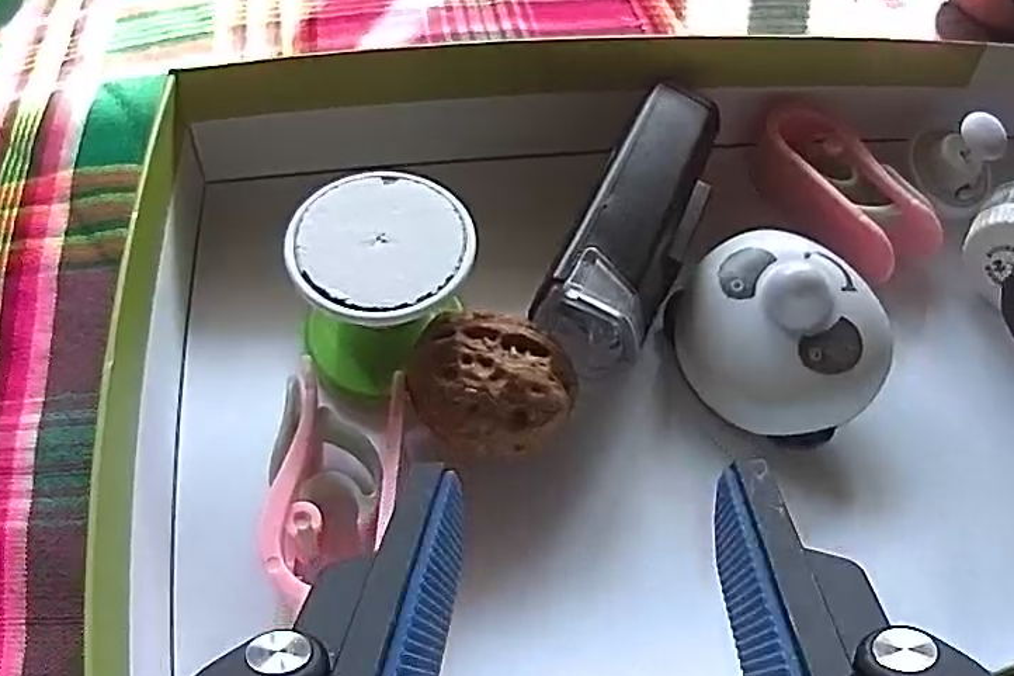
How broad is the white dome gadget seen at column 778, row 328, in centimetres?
Roughly 4.4 centimeters

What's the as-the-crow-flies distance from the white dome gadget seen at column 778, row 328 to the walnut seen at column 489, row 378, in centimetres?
Roughly 5.6 centimeters

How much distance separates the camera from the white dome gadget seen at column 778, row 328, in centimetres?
Roughly 16.1 centimeters

